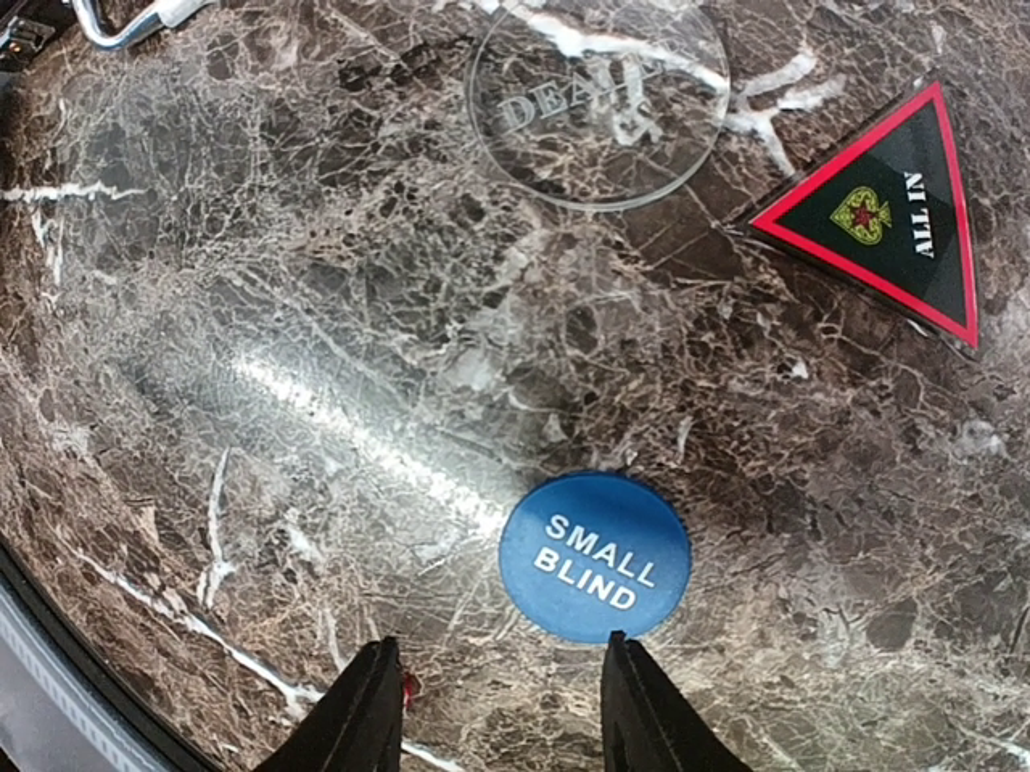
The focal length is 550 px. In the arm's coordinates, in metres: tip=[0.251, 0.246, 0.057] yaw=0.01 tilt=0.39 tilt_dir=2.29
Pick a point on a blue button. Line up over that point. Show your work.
Blue button: pixel (596, 547)
Spot straight below the gripper: (547, 567)
Error right in the picture ≈ 0.012 m
Error up in the picture ≈ 0.007 m
Picture right, in the arm's axes = (cos(yaw), sin(yaw)) = (cos(0.01), sin(0.01)) = (1.000, 0.010)
Picture up, in the arm's axes = (-sin(yaw), cos(yaw)) = (-0.010, 1.000)
Move = error right × picture right + error up × picture up = 0.012 × (1.000, 0.010) + 0.007 × (-0.010, 1.000) = (0.012, 0.007) m
New position = tip + move = (0.251, 0.246) + (0.012, 0.007) = (0.263, 0.253) m
Distance to move = √(0.012² + 0.007²) = 0.014 m
Lined up before the move (within 0.02 m)? 0.014 < 0.02, so yes
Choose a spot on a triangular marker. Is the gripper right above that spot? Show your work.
Triangular marker: pixel (881, 213)
Spot straight below the gripper: (547, 567)
Error right in the picture ≈ 0.075 m
Error up in the picture ≈ 0.086 m
Picture right, in the arm's axes = (cos(yaw), sin(yaw)) = (cos(0.01), sin(0.01)) = (1.000, 0.010)
Picture up, in the arm's axes = (-sin(yaw), cos(yaw)) = (-0.010, 1.000)
Move = error right × picture right + error up × picture up = 0.075 × (1.000, 0.010) + 0.086 × (-0.010, 1.000) = (0.074, 0.087) m
New position = tip + move = (0.251, 0.246) + (0.074, 0.087) = (0.325, 0.333) m
Distance to move = √(0.074² + 0.087²) = 0.114 m
Lined up (within 0.02 m)? 0.114 ≥ 0.02, so no
